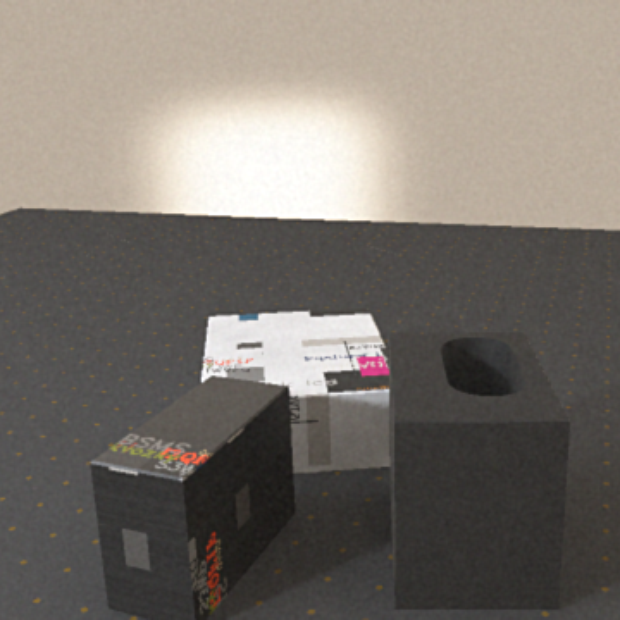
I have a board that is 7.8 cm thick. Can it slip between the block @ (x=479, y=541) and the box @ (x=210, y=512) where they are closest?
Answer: No
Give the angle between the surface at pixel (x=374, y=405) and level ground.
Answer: ~90 deg
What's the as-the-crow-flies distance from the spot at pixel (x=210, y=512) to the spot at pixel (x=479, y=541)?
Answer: ~9.9 cm
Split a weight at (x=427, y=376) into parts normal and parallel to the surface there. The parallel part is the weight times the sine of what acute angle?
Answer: ~0 deg
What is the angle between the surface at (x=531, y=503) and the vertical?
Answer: ~0 deg
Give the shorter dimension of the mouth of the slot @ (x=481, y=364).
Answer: ~3.0 cm
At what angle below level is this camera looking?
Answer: ~18 deg
